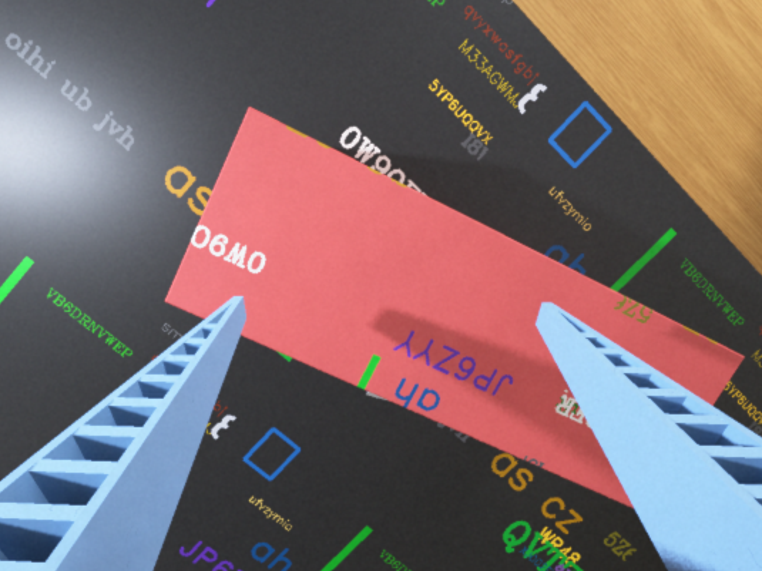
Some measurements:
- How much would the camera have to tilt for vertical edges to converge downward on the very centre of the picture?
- 15 degrees
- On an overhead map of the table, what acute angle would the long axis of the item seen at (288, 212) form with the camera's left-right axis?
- 27 degrees
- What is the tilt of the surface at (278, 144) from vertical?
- 90 degrees
